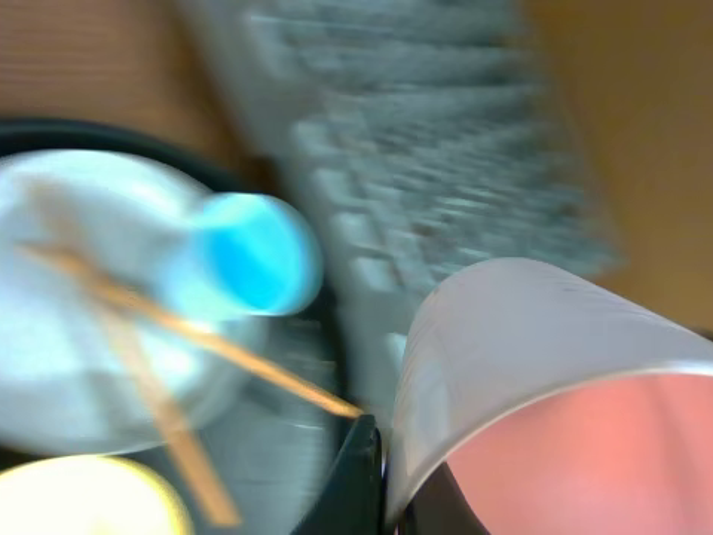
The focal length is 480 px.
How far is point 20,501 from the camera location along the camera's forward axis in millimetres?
253

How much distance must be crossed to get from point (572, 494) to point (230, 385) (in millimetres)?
289

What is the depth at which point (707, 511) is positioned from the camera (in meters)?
0.098

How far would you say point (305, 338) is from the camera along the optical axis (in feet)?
1.375

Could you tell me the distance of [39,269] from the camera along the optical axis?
0.982 feet

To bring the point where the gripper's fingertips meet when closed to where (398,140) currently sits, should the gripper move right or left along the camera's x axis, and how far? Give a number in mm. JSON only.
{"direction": "right", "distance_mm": 37}

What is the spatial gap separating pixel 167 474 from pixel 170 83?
29.6 cm

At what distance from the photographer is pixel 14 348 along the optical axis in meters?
0.281

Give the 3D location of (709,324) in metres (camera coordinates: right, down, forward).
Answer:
(0.566, 0.092, 0.725)

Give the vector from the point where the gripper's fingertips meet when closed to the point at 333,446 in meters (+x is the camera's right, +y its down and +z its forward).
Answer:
(-0.025, 0.117, 0.313)

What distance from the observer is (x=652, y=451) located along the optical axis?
4.27 inches

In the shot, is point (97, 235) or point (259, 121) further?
point (259, 121)

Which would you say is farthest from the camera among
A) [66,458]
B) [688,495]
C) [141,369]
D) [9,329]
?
[141,369]

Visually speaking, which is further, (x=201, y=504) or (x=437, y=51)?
(x=437, y=51)

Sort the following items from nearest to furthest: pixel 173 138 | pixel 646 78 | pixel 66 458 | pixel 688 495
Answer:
pixel 688 495
pixel 66 458
pixel 173 138
pixel 646 78

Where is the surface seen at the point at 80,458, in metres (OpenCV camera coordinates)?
(-0.137, 0.095, 0.251)

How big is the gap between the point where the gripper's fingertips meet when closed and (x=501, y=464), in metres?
0.042

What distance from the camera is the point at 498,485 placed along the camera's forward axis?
11.7 centimetres

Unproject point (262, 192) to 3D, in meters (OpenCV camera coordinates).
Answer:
(-0.082, -0.066, 0.434)

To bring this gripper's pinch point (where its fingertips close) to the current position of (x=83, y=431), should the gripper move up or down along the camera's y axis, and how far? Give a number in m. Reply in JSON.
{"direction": "down", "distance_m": 0.061}

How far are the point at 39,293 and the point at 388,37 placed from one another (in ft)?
1.329

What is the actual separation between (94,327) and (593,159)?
74.0 centimetres

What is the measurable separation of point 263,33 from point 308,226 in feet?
0.524

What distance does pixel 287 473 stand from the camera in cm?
37.5

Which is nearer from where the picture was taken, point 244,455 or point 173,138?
point 244,455

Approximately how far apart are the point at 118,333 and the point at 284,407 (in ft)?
0.446

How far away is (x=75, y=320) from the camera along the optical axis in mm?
305
